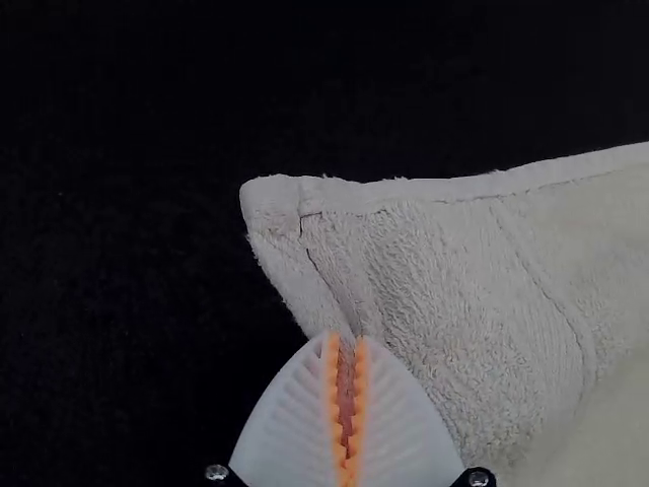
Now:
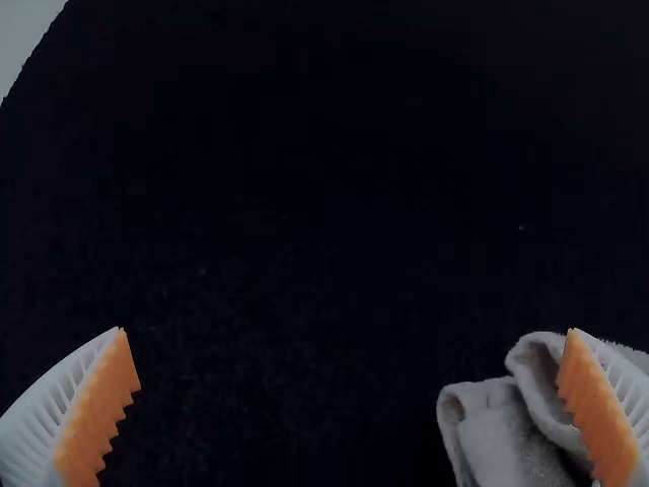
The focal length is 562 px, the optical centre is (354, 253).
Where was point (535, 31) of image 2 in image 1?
out of view
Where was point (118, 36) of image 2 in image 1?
out of view
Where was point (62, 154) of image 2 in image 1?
out of view
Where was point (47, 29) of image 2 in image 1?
out of view
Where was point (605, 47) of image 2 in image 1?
out of view
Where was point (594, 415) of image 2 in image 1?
on the gripper
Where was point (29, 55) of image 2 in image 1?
out of view
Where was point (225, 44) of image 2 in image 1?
out of view
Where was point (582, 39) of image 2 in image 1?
out of view
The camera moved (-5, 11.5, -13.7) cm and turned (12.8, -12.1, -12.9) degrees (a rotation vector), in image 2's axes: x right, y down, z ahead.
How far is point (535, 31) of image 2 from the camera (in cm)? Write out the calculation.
In image 1: out of view, so can't triangulate
Depth by eye ~ 47.5 cm
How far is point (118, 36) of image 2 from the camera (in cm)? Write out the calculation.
In image 1: out of view, so can't triangulate
Depth by eye ~ 33.5 cm
